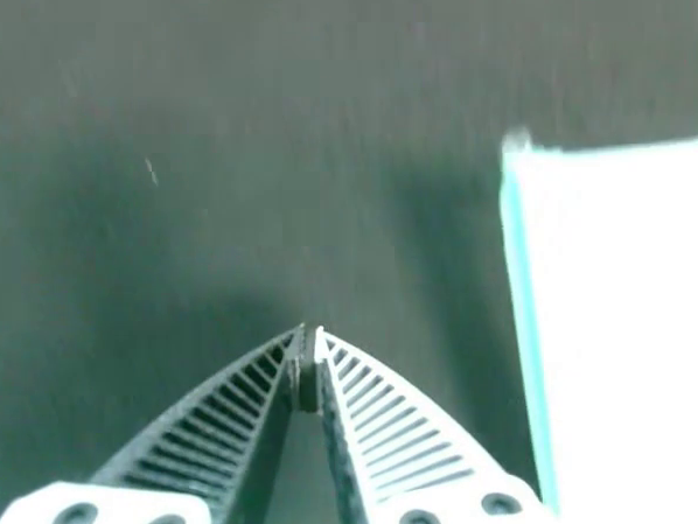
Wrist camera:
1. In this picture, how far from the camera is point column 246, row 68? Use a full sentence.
The range from the camera to point column 246, row 68 is 193 millimeters.
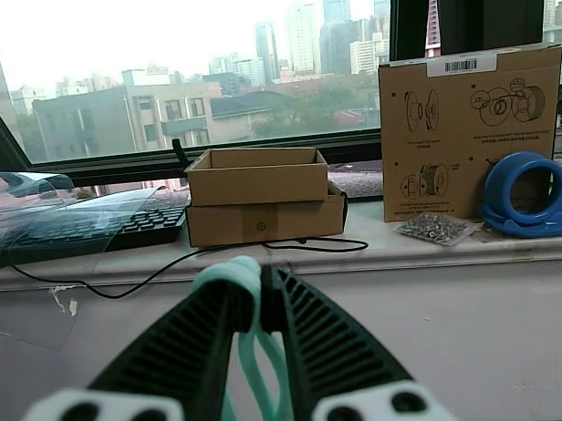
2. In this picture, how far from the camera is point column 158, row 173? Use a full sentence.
The range from the camera to point column 158, row 173 is 868 millimeters.
